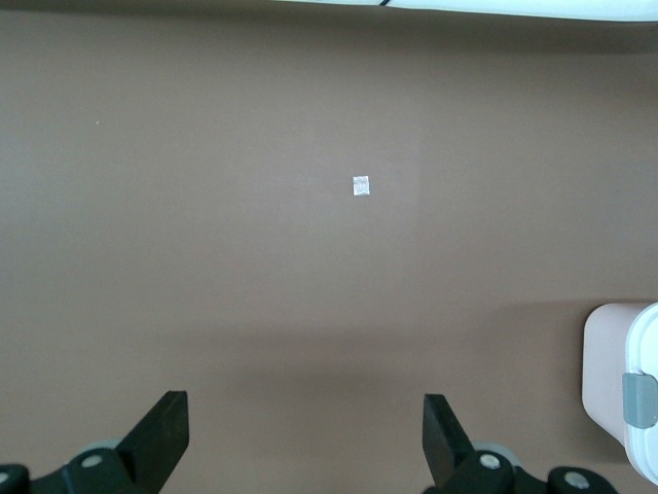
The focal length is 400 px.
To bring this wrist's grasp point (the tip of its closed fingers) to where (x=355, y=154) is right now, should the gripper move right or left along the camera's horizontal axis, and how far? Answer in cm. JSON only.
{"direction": "right", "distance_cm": 4.6}

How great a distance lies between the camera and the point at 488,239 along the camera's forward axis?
0.625 metres

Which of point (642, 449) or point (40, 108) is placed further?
point (40, 108)

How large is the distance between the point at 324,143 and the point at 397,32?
0.673 feet

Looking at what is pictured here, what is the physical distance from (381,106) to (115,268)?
0.483 meters

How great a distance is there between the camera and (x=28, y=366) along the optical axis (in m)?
0.618

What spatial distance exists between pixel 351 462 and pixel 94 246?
52.8 centimetres

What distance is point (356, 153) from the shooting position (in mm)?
617

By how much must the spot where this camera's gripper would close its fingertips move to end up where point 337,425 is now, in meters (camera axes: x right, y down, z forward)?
(0.019, 0.214, 0.466)

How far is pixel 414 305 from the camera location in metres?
0.627

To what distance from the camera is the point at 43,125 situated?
0.606 m

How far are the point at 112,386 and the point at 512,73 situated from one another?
0.795 metres

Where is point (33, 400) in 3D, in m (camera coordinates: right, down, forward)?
(-0.469, 0.234, 0.620)

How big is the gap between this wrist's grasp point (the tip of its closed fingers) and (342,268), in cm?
46.0

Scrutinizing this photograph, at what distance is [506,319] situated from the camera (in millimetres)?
630

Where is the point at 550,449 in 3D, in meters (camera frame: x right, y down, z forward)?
(0.353, 0.320, 0.639)

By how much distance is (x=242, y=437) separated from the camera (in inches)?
24.73

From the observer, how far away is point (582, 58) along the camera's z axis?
618 millimetres

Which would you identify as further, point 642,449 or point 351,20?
point 351,20

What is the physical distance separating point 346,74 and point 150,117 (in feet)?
1.014

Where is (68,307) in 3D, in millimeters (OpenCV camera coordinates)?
(-411, 87, 616)

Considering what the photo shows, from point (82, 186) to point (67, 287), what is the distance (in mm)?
158

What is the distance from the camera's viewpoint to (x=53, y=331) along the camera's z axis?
0.617 m

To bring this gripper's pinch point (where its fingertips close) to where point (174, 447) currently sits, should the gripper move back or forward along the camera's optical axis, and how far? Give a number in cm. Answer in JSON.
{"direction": "back", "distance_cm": 2.7}
